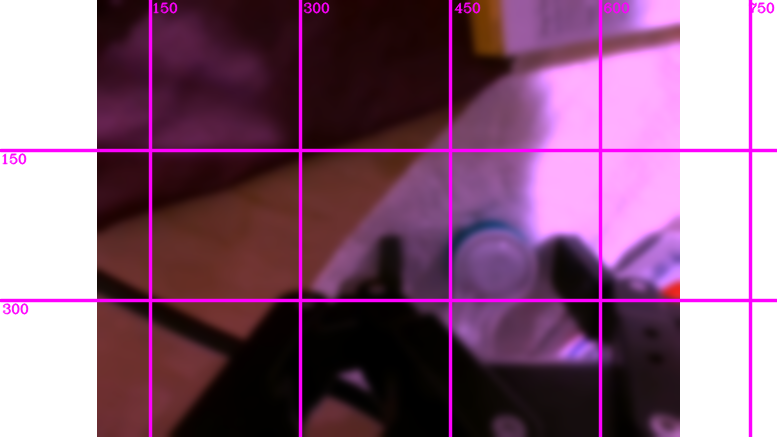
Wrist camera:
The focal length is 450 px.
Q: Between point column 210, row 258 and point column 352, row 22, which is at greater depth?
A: Point column 210, row 258
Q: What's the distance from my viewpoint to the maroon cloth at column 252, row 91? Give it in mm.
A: About 147 mm
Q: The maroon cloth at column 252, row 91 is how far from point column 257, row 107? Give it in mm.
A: About 5 mm
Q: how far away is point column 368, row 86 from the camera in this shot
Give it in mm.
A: About 145 mm
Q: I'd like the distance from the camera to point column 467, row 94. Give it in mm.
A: About 147 mm
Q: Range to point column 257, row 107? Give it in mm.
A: About 148 mm
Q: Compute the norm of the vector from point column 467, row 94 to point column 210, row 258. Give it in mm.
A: About 112 mm
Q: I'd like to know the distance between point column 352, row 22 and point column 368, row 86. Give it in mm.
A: About 20 mm
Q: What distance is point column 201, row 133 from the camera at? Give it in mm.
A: About 152 mm
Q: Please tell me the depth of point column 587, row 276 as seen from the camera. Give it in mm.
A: About 138 mm
